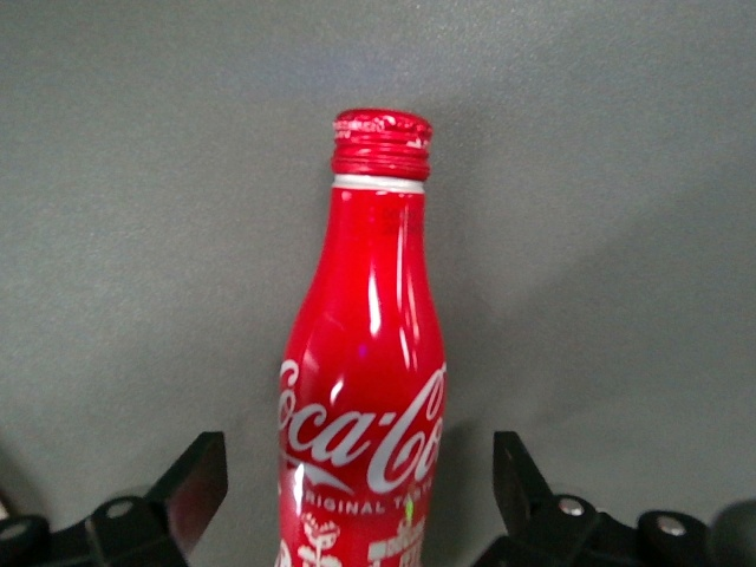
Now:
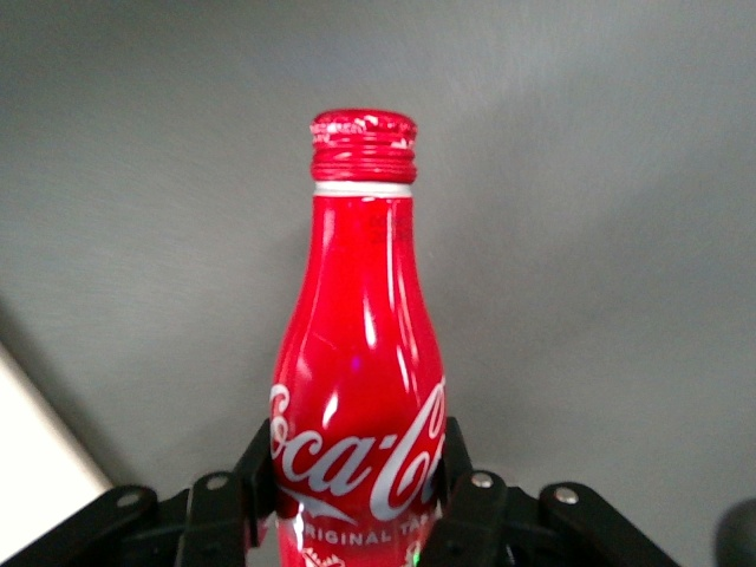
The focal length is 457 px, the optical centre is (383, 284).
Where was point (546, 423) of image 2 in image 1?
[574, 383]
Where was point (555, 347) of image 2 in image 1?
[586, 268]
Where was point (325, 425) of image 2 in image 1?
moved
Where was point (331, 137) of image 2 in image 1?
moved
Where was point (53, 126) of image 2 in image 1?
out of view
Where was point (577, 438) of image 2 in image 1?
[621, 405]
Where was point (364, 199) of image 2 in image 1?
moved
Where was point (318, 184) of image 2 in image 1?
moved
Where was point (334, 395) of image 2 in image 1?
moved
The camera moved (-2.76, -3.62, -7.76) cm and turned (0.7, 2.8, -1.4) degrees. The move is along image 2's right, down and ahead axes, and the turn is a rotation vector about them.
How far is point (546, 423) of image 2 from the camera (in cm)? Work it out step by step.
Same point in image 1: (574, 383)
Lens distortion: small
Corrected for the turn = (574, 383) rotated by (-0.7, -2.8, 1.4) degrees = (546, 391)
Shift in y = 391 - 423 = -32 px
Pixels from centre = 391 - 284 = 107 px
Depth = (focal length × move down - pixels from centre × move ahead) / shift = (457 × (-3.62) - 107 × (-7.76)) / (-32) = (-1654.34 - (-830.32)) / (-32) = -824.02 / (-32) = 25.8 cm
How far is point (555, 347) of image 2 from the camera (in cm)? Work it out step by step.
Same point in image 1: (586, 268)
Lens distortion: small
Corrected for the turn = (586, 268) rotated by (-0.7, -2.8, 1.4) degrees = (560, 278)
Shift in y = 278 - 347 = -69 px
Pixels from centre = 278 - 284 = -6 px
Depth = (focal length × move down - pixels from centre × move ahead) / shift = (457 × (-3.62) - (-6) × (-7.76)) / (-69) = (-1654.34 - 46.56) / (-69) = -1700.9 / (-69) = 24.7 cm
